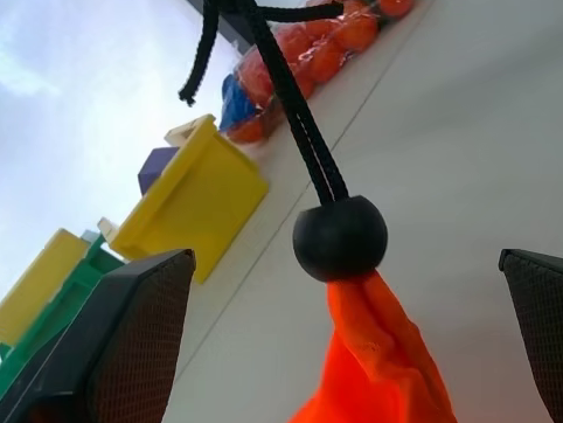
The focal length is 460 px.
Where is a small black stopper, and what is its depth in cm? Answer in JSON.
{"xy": [341, 236], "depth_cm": 9.5}
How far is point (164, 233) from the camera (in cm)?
35.2
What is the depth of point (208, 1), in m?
0.115
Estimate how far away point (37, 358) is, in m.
0.061
